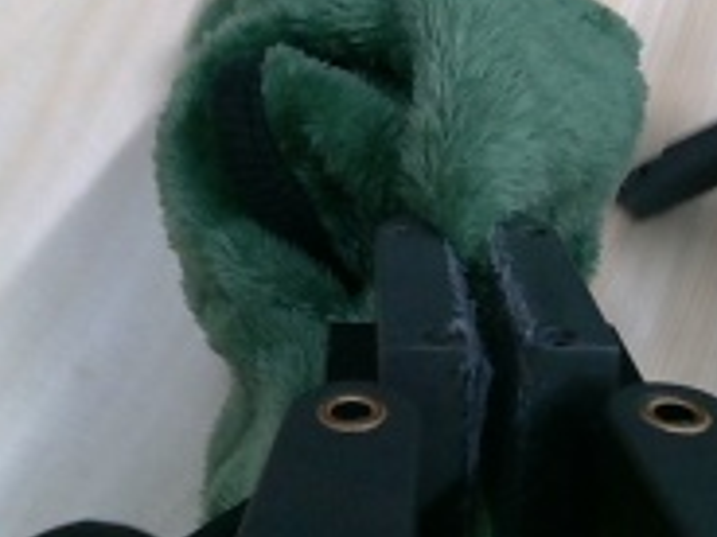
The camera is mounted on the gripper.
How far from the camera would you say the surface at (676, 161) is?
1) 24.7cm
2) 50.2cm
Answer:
1)
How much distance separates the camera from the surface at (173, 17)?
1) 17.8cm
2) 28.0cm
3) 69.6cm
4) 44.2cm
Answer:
2)
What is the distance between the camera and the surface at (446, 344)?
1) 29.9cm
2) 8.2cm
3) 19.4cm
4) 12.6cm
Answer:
2)
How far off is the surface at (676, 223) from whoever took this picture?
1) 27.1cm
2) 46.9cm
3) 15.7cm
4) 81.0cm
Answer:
1)
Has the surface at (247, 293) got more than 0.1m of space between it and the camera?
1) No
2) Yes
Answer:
2)
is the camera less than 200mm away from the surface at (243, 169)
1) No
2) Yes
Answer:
2)
